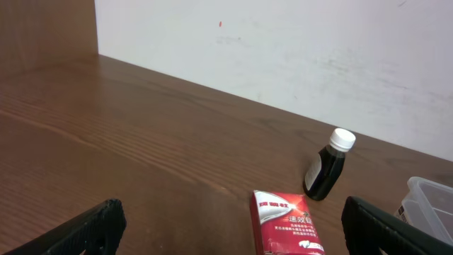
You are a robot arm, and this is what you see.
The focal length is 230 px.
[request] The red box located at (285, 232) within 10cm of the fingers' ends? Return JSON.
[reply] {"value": false}
